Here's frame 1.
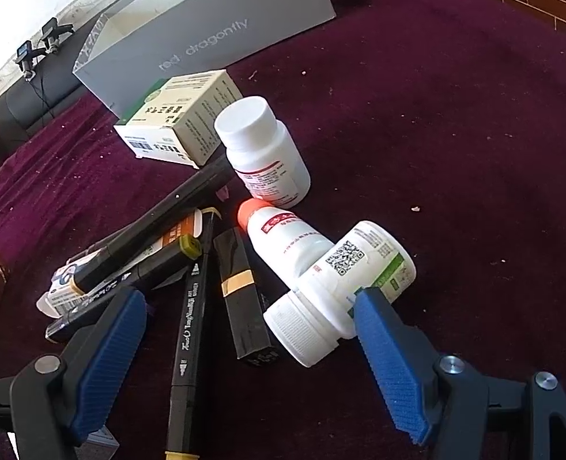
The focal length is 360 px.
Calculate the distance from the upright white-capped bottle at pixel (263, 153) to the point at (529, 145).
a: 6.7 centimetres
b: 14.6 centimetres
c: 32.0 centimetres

b

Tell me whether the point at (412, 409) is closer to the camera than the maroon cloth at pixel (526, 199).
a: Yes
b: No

a

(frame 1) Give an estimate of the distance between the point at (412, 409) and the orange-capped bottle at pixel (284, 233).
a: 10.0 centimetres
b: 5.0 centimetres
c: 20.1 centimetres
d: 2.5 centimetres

a

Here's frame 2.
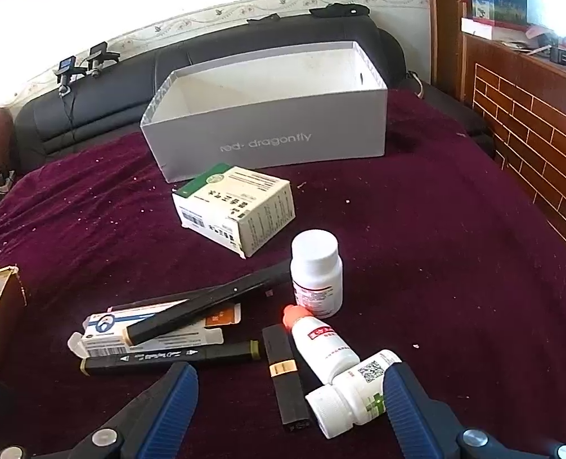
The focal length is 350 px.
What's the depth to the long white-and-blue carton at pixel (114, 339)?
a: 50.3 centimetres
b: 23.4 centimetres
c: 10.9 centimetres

b

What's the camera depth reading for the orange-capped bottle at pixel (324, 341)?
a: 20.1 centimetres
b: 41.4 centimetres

a

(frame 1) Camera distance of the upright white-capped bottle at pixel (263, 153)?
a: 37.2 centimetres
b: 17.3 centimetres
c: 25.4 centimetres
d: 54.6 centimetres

b

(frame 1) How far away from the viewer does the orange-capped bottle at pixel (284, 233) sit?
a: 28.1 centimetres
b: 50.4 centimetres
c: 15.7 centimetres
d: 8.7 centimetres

c

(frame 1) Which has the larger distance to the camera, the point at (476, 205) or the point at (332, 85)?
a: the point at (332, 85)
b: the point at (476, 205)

a

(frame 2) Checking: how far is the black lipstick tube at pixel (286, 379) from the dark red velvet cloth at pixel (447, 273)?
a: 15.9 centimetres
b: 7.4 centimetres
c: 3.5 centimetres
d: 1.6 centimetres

a

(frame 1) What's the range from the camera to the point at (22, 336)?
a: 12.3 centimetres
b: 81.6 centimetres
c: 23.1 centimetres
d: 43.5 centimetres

c

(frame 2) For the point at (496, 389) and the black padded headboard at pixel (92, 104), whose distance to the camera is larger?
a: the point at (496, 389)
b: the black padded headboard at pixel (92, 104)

b

